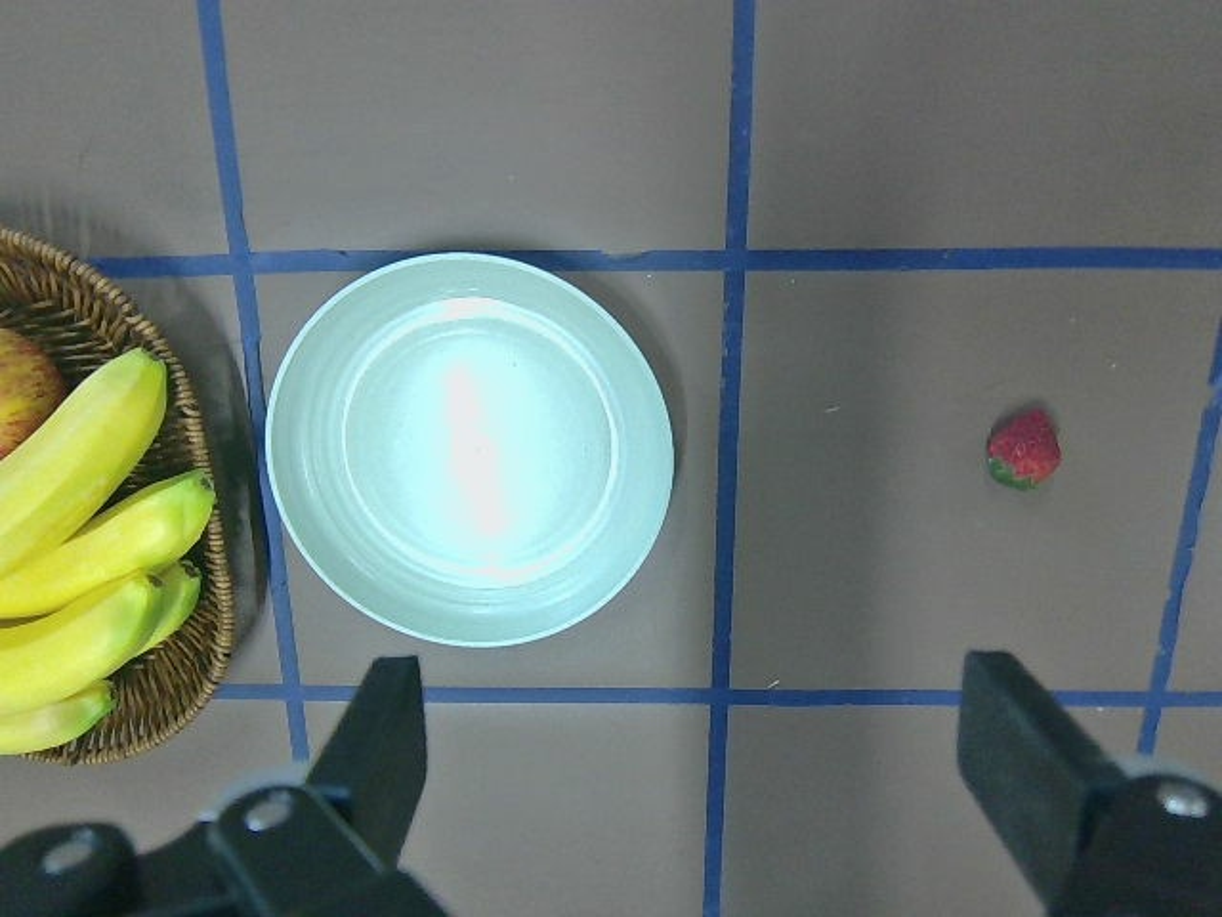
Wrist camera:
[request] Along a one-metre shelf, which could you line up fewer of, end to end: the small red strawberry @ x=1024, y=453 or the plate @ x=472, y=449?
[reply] The plate.
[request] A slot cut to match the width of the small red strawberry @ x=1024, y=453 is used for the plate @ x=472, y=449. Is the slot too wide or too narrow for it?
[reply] Too narrow.
